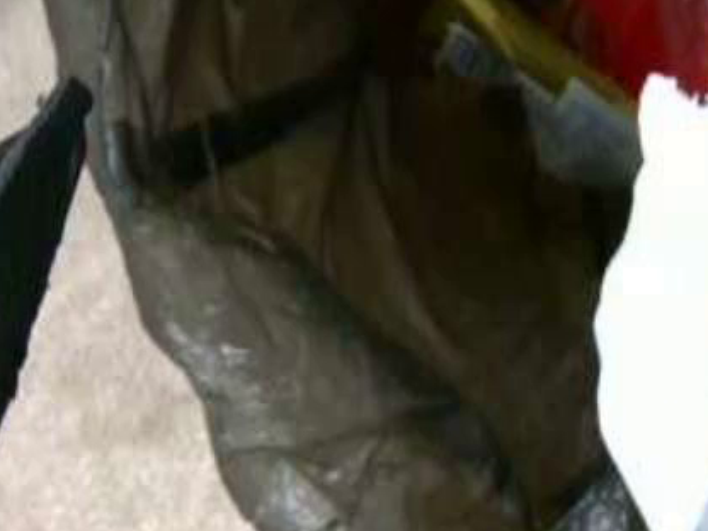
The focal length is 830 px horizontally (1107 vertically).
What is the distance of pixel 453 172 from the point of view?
303mm

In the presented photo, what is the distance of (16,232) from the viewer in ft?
0.336

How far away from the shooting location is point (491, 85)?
1.013 ft

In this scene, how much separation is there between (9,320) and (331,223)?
145mm

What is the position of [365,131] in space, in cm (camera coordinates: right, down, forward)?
(0.4, -3.3, 27.4)

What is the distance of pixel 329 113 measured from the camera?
0.853ft

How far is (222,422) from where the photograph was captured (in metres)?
0.187

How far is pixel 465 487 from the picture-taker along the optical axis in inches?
7.90

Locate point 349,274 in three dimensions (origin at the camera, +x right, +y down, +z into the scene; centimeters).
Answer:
(-0.1, 0.2, 23.7)

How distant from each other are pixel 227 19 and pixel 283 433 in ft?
0.287

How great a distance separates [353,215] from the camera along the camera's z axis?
0.252 meters

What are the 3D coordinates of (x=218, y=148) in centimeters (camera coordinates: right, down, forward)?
(-3.4, -2.2, 21.2)

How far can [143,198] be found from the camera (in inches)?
7.15

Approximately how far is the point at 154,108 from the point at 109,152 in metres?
0.018

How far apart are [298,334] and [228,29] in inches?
2.73

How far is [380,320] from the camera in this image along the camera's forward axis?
0.767 ft

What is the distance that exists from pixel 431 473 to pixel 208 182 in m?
0.075
